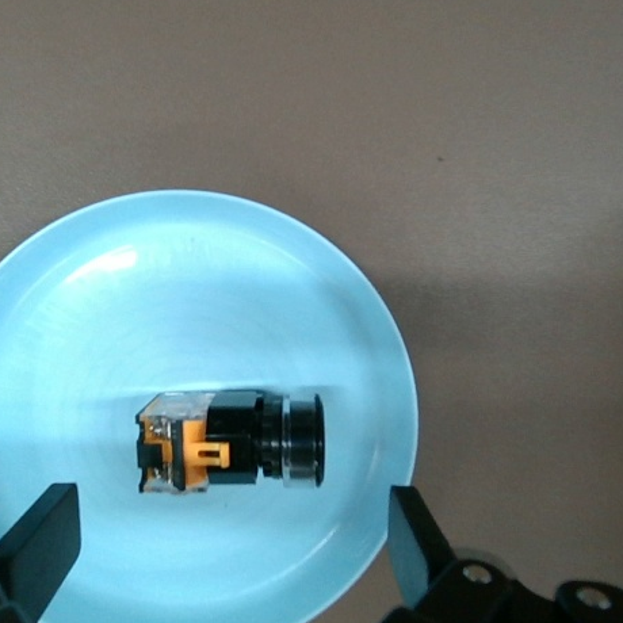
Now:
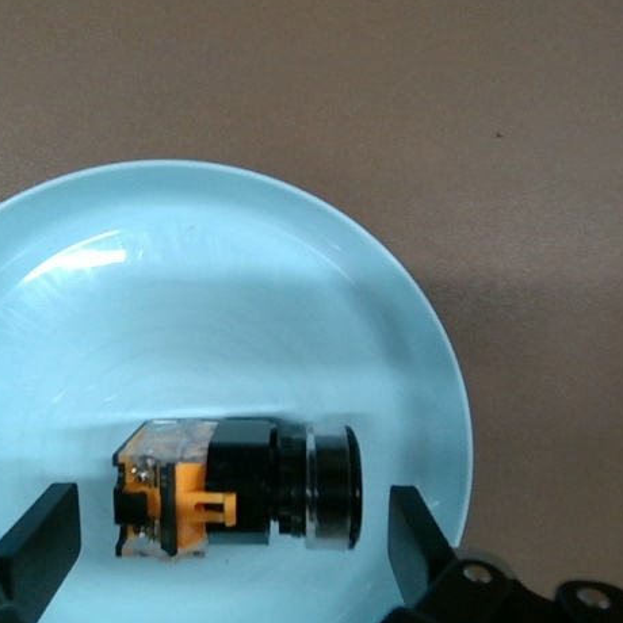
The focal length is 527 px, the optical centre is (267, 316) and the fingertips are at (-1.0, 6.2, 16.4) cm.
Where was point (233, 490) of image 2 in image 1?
[227, 440]
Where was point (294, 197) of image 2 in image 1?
[273, 216]
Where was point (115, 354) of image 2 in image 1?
[135, 340]
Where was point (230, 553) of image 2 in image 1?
[226, 490]
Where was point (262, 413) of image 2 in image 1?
[250, 386]
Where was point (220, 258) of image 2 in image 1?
[215, 263]
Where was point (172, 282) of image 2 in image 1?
[178, 283]
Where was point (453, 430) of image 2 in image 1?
[402, 399]
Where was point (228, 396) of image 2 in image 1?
[224, 372]
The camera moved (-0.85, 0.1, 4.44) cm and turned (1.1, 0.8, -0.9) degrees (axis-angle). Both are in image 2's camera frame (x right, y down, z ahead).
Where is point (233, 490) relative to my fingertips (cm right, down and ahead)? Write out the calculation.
In image 1: (227, 440)
Lens distortion: small
With the camera's turn undone = (227, 440) rotated by (-1.1, -0.8, 0.9) degrees = (217, 450)
Shift in y = 450 - 490 = -40 px
Pixels from centre = 450 - 316 = 134 px
Depth = (focal length * move down - pixels from centre * move ahead) / shift = (527 * 0.1 - 134 * 4.44) / (-40) = (52.7 - 594.96) / (-40) = -542.26 / (-40) = 13.6 cm
Right of the camera = (x - centre x) * depth / focal length = (233 - 267) * 13.6 / 527 = -0.9 cm
Down from the camera = (y - centre y) * depth / focal length = (490 - 316) * 13.6 / 527 = 4.5 cm
Offset = (right, down, depth) - fingertips = (-0.9, 4.5, 13.6) - (-1.0, 6.2, 16.4) = (0.1, -1.7, -2.8) cm
Between the fingers? no
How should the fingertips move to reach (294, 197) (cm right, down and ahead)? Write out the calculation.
In image 1: (273, 216)
Lens distortion: small
With the camera's turn undone = (273, 216) rotated by (-1.1, -0.8, 0.9) degrees = (267, 227)
Shift in y = 227 - 197 = 30 px
Pixels from centre = 227 - 316 = -89 px
Depth = (focal length * move down - pixels from centre * move ahead) / shift = (527 * 0.1 - (-89) * 4.44) / 30 = (52.7 - (-395.16)) / 30 = 447.86 / 30 = 14.9 cm
Right of the camera = (x - centre x) * depth / focal length = (294 - 267) * 14.9 / 527 = 0.8 cm
Down from the camera = (y - centre y) * depth / focal length = (197 - 316) * 14.9 / 527 = -3.4 cm
Offset = (right, down, depth) - fingertips = (0.8, -3.4, 14.9) - (-1.0, 6.2, 16.4) = (1.8, -9.6, -1.5) cm
Between the fingers? no
